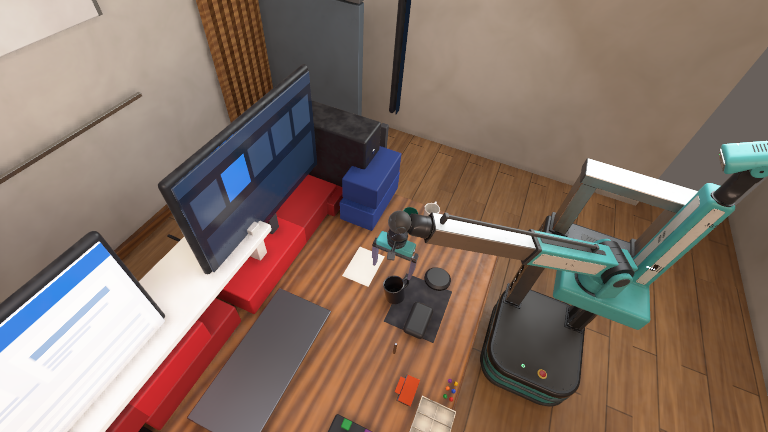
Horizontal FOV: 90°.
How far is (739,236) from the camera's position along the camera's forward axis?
2972 mm

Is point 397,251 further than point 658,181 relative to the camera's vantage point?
No

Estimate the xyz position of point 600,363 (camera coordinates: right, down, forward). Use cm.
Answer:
(129.8, 88.4, 231.1)

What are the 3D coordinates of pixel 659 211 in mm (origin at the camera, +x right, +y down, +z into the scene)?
(2274, -37, 3183)

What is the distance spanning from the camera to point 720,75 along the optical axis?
236.9 cm

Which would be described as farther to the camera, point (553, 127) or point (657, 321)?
point (553, 127)

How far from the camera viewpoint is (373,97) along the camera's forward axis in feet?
11.575

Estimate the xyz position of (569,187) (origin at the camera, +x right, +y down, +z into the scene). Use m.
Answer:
(1.589, -0.244, 3.303)

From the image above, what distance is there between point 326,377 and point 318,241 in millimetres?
637

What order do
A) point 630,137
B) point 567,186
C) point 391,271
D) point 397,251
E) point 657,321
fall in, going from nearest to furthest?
point 397,251, point 391,271, point 657,321, point 630,137, point 567,186

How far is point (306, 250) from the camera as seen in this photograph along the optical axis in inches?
71.19

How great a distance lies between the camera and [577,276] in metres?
1.598

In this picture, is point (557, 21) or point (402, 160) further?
point (402, 160)

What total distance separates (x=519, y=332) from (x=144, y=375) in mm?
1759

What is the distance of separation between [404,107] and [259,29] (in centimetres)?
133.0

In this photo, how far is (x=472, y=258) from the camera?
6.033 ft

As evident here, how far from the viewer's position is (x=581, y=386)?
2.215 meters

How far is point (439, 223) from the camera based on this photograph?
1.224 meters

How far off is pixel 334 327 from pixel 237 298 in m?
0.401

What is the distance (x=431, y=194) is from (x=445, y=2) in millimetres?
1397

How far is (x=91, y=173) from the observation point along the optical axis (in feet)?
7.194

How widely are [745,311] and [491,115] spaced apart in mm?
2221

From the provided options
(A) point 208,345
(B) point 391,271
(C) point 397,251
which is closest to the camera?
(C) point 397,251
